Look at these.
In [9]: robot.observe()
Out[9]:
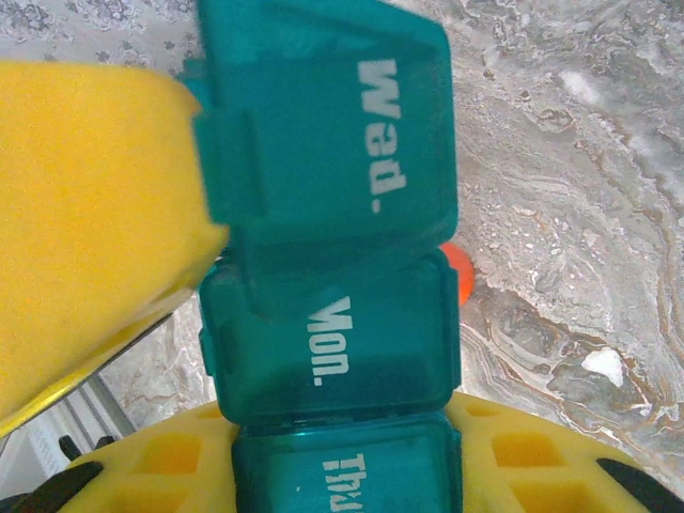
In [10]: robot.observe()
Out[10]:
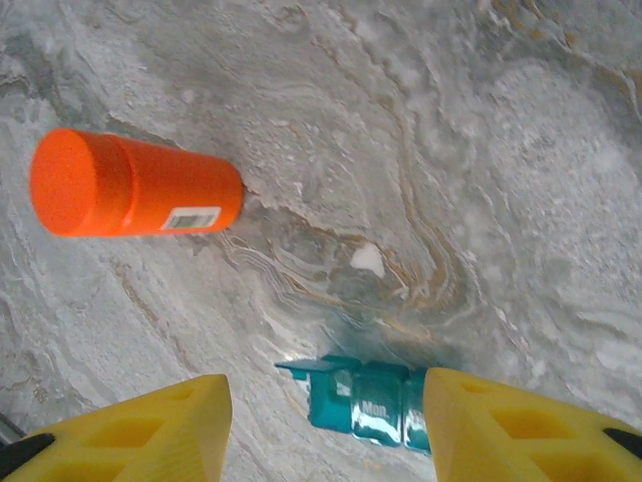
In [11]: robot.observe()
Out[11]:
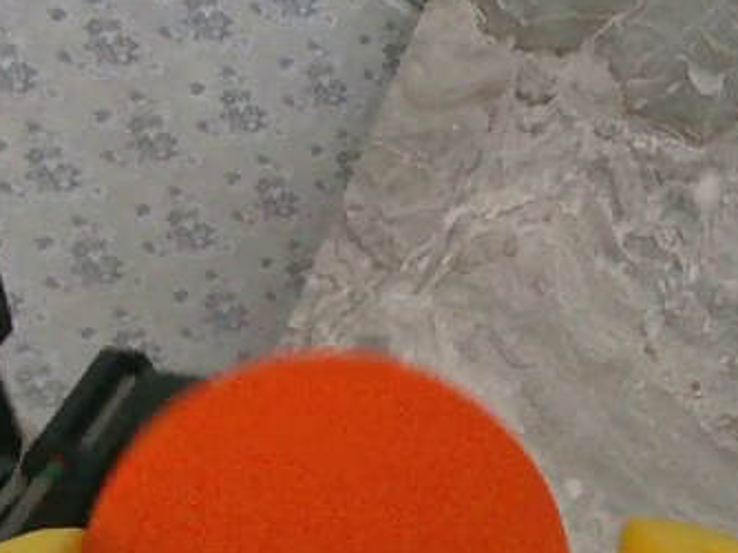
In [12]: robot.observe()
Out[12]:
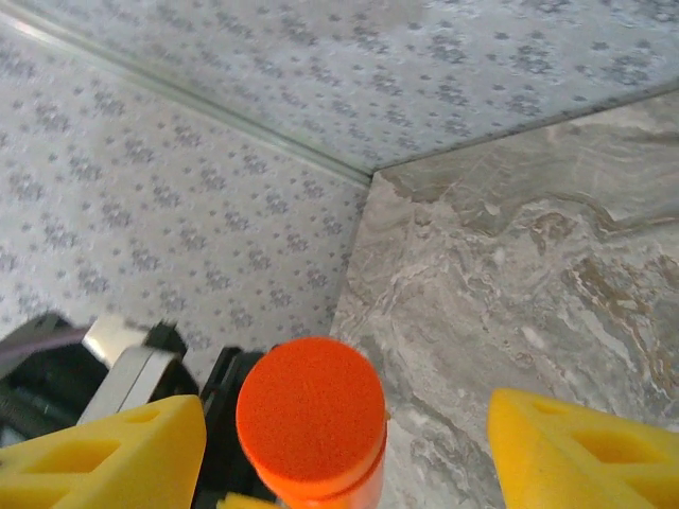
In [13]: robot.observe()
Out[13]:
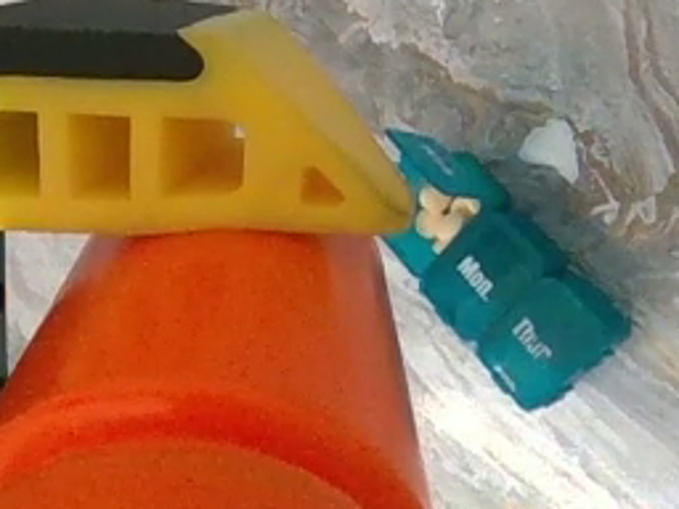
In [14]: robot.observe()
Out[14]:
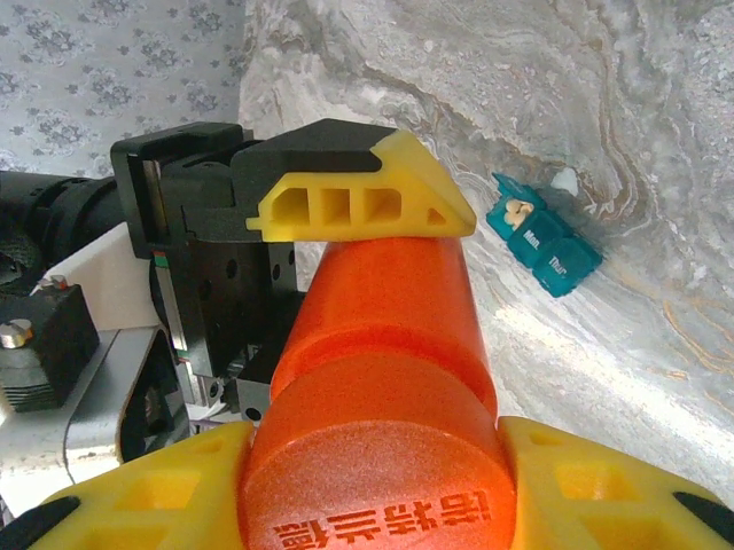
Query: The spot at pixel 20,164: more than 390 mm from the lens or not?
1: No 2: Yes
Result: 2
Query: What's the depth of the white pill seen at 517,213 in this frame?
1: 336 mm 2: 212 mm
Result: 1
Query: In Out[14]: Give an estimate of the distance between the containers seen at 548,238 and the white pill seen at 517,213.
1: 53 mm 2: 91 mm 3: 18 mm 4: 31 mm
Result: 4
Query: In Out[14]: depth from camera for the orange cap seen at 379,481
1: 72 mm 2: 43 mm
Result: 1
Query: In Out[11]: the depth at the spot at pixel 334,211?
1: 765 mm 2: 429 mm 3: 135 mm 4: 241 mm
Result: 1
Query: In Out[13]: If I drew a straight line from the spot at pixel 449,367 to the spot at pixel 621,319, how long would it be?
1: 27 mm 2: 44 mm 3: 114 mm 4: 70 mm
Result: 4
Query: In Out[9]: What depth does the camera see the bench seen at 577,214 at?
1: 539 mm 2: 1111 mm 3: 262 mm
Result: 3
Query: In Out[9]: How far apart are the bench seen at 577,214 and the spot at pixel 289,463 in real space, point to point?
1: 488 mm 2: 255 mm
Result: 2
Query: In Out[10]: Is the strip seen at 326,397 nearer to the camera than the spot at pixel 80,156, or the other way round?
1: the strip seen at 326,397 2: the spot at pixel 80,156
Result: 2
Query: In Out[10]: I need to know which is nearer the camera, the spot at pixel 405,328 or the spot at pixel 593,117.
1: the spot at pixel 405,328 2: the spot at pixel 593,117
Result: 2
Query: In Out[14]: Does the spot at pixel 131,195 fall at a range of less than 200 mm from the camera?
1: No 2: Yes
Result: 2
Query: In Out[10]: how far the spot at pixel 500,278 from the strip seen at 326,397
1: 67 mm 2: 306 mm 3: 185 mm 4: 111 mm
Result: 4
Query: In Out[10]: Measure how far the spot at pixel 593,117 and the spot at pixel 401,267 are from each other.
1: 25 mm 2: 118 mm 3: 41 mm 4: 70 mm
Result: 2
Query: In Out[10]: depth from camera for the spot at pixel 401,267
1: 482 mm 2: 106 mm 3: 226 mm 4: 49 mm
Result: 3
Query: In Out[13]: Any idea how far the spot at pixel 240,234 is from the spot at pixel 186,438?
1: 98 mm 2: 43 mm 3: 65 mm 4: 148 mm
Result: 2
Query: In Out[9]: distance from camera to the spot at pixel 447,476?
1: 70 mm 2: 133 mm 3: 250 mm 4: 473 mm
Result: 1
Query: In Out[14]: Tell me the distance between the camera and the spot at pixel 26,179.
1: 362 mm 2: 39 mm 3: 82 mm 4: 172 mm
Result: 4
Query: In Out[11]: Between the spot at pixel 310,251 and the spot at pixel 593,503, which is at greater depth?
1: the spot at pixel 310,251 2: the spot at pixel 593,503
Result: 1
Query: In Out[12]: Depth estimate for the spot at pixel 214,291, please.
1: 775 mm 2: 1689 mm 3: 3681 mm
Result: 1
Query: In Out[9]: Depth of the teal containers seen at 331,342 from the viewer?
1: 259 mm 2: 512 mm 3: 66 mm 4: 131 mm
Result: 3
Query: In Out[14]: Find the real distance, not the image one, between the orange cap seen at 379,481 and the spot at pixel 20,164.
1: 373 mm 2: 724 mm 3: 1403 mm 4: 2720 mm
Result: 2
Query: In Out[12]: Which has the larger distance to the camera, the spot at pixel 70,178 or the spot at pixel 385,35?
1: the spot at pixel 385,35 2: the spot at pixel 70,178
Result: 2
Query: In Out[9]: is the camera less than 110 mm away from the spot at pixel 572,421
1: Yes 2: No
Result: 2
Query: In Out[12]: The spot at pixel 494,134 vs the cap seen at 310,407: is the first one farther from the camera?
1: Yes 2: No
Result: 1
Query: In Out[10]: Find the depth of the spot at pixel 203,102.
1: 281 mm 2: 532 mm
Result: 1
